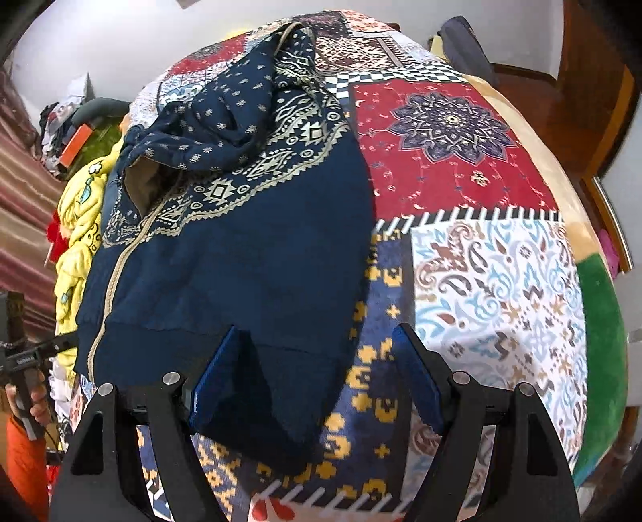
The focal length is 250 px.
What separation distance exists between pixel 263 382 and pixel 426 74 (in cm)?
38.0

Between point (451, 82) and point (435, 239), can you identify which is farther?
point (451, 82)

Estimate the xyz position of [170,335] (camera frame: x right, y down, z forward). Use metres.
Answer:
(-0.089, 0.044, 0.132)

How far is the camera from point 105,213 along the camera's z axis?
0.37 metres

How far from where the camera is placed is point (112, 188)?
39.3 centimetres

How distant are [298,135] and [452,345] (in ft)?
0.70

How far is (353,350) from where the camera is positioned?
0.12m

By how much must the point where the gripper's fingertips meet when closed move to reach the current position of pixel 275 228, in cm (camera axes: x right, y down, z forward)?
(-2.6, -6.1, 3.2)

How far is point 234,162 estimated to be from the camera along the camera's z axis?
214 millimetres

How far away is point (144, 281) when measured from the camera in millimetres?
162

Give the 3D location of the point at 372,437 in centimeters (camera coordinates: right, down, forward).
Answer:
(2.8, 8.0, 9.3)

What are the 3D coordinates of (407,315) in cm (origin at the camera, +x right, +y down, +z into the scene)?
(4.8, 2.5, 11.7)

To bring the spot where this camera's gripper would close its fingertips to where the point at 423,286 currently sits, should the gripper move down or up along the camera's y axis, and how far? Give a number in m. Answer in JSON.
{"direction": "up", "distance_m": 0.025}

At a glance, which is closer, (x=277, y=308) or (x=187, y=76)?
(x=277, y=308)

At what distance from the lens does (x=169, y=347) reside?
12.7 cm

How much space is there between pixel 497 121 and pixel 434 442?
0.845ft

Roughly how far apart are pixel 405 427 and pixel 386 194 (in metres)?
0.14

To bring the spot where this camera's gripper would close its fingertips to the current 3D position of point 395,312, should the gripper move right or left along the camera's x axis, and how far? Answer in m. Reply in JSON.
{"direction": "right", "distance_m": 0.041}

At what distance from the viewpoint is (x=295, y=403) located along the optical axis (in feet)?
0.33

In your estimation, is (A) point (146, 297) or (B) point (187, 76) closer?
(A) point (146, 297)

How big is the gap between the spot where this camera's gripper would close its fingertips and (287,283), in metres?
0.03

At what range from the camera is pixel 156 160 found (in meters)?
0.20

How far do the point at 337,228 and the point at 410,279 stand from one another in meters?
0.05

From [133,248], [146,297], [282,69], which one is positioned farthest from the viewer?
[282,69]

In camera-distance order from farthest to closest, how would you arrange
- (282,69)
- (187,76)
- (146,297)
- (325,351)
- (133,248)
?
(187,76), (282,69), (133,248), (146,297), (325,351)

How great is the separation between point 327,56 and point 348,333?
0.50 m

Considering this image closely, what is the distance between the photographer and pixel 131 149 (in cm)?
41.7
